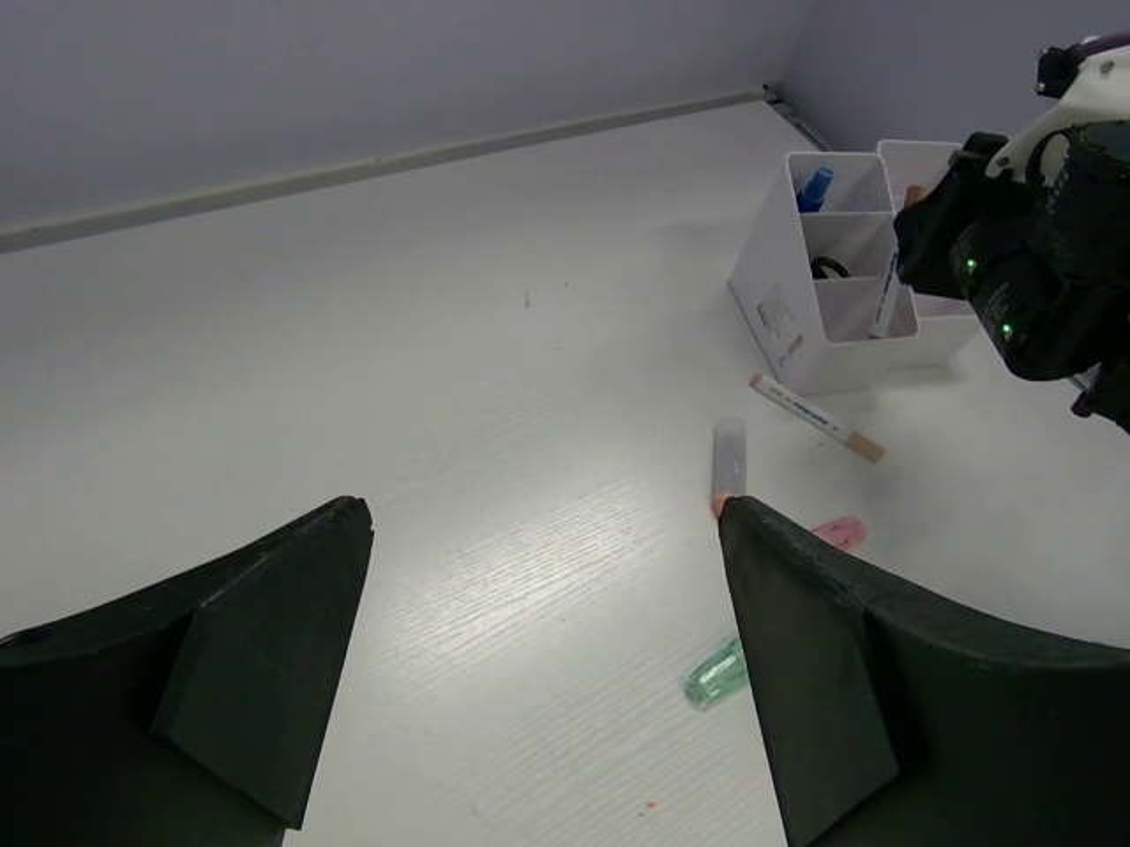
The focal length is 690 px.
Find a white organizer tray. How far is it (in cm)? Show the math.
Position in the image: (809, 325)
Endpoints: (835, 153), (864, 387)
Size in the image = sqrt((864 - 835)**2 + (387 - 153)**2) = 236 px
Actual size ~ 19.7 cm
Depth = focal length * actual size / size in the image = 690 * 19.7 / 236 = 57.6 cm
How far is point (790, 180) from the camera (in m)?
0.542
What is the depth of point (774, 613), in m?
0.112
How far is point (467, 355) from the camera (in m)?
0.542
